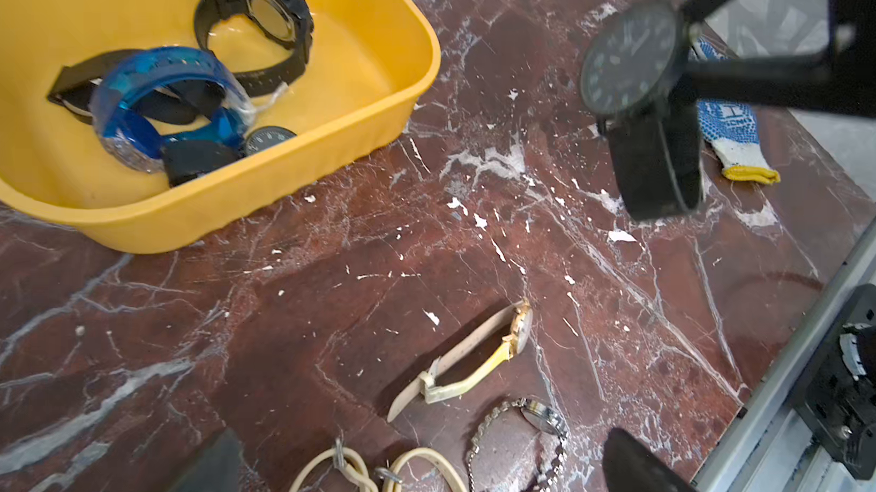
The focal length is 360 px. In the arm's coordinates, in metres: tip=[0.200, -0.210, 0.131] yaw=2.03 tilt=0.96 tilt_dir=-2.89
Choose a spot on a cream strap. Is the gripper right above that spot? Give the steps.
Cream strap: at (392, 489)
Going straight down, the gripper lands at: (361, 442)
Error right in the image ≈ 0.014 m
Error up in the image ≈ -0.021 m
Image right, in the arm's axes = (cos(yaw), sin(yaw)) = (cos(2.03), sin(2.03)) = (-0.443, 0.896)
Image up, in the arm's axes = (-sin(yaw), cos(yaw)) = (-0.896, -0.443)
Move = error right · image right + error up · image up = 0.014 · (-0.443, 0.896) + (-0.021) · (-0.896, -0.443) = (0.013, 0.022) m
Target = tip + move = (0.200, -0.210) + (0.013, 0.022) = (0.213, -0.188) m
Length of the move = √(0.013² + 0.022²) = 0.026 m
Lined up (within 0.02 m)? 0.026 ≥ 0.02, so no
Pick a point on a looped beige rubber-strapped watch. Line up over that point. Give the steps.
Looped beige rubber-strapped watch: at (517, 312)
Going straight down, the gripper lands at: (361, 442)
Error right in the image ≈ 0.091 m
Error up in the image ≈ 0.069 m
Image right, in the arm's axes = (cos(yaw), sin(yaw)) = (cos(2.03), sin(2.03)) = (-0.443, 0.896)
Image up, in the arm's axes = (-sin(yaw), cos(yaw)) = (-0.896, -0.443)
Move = error right · image right + error up · image up = 0.091 · (-0.443, 0.896) + 0.069 · (-0.896, -0.443) = (-0.102, 0.051) m
Target = tip + move = (0.200, -0.210) + (-0.102, 0.051) = (0.098, -0.159) m
Length of the move = √((-0.102)² + 0.051²) = 0.114 m
Lined up already (within 0.02 m)? 0.114 ≥ 0.02, so no
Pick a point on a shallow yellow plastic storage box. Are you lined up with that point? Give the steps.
Shallow yellow plastic storage box: at (14, 14)
Going straight down, the gripper lands at: (361, 442)
Error right in the image ≈ -0.210 m
Error up in the image ≈ 0.196 m
Image right, in the arm's axes = (cos(yaw), sin(yaw)) = (cos(2.03), sin(2.03)) = (-0.443, 0.896)
Image up, in the arm's axes = (-sin(yaw), cos(yaw)) = (-0.896, -0.443)
Move = error right · image right + error up · image up = -0.210 · (-0.443, 0.896) + 0.196 · (-0.896, -0.443) = (-0.083, -0.275) m
Target = tip + move = (0.200, -0.210) + (-0.083, -0.275) = (0.117, -0.485) m
Length of the move = √((-0.083)² + (-0.275)²) = 0.287 m
Lined up (within 0.02 m)? 0.287 ≥ 0.02, so no
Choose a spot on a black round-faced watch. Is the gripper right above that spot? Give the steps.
Black round-faced watch: at (635, 58)
Going straight down, the gripper lands at: (361, 442)
Error right in the image ≈ 0.069 m
Error up in the image ≈ 0.117 m
Image right, in the arm's axes = (cos(yaw), sin(yaw)) = (cos(2.03), sin(2.03)) = (-0.443, 0.896)
Image up, in the arm's axes = (-sin(yaw), cos(yaw)) = (-0.896, -0.443)
Move = error right · image right + error up · image up = 0.069 · (-0.443, 0.896) + 0.117 · (-0.896, -0.443) = (-0.135, 0.010) m
Target = tip + move = (0.200, -0.210) + (-0.135, 0.010) = (0.065, -0.200) m
Length of the move = √((-0.135)² + 0.010²) = 0.135 m
Lined up (within 0.02 m)? 0.135 ≥ 0.02, so no
